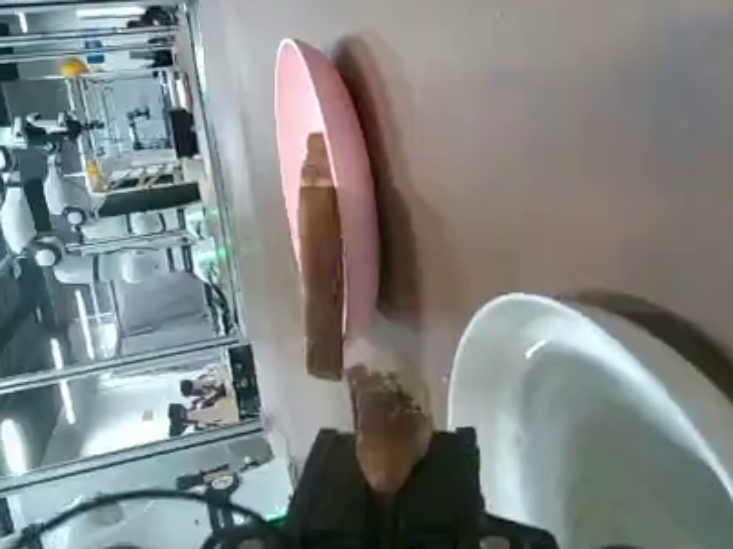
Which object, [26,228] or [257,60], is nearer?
[257,60]

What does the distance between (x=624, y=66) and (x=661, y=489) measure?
10.2 centimetres

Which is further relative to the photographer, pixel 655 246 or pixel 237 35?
pixel 237 35

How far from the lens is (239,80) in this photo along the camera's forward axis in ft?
3.354

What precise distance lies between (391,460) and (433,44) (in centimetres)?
18.6

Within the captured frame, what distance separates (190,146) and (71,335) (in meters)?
3.234

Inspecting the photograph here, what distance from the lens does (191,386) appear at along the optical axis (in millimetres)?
7345

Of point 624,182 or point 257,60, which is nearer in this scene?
point 624,182

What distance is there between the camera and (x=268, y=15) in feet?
2.178

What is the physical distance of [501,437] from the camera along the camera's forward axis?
248mm

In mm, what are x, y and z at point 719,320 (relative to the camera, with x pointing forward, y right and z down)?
(140, 74, 10)

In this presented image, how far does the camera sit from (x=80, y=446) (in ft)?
21.921

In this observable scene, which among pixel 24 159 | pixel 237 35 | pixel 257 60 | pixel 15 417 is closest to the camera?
pixel 257 60

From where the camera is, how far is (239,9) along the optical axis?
34.74 inches

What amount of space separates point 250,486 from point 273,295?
36.9 cm

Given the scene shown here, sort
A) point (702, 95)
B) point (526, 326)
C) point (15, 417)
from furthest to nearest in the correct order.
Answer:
point (15, 417), point (526, 326), point (702, 95)

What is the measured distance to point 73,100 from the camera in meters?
5.830

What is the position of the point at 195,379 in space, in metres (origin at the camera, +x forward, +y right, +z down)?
(7.389, -1.704, 1.051)

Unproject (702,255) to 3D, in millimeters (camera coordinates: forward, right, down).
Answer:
(141, 71, -4)

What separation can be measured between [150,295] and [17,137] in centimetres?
465.1

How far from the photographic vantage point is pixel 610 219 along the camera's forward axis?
0.567 feet

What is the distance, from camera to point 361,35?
1.208ft

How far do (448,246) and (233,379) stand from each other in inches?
248.91
